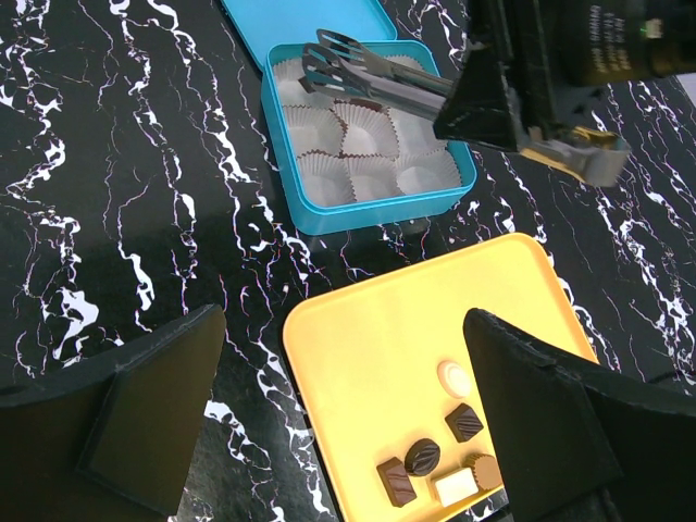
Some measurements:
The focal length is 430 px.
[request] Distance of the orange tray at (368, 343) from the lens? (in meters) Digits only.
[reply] 0.401
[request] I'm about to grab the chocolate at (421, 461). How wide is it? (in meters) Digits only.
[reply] 0.035
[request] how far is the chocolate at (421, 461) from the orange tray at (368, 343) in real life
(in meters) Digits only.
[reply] 0.113
